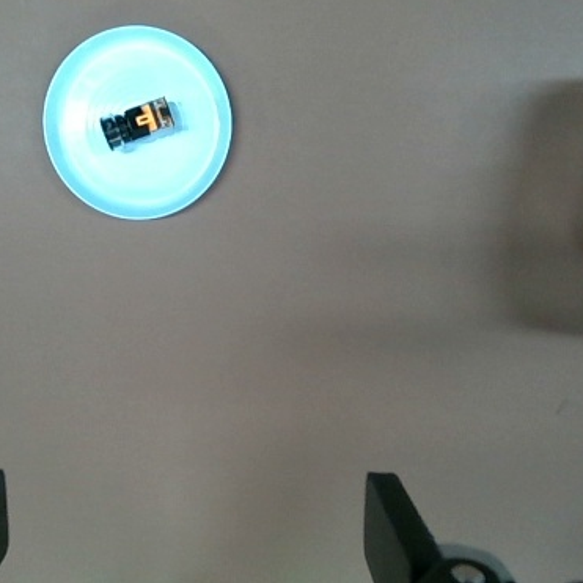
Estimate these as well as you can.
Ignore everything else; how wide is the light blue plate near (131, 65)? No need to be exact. That'd be about 184 millimetres.
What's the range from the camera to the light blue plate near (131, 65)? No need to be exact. 596 millimetres, roughly.
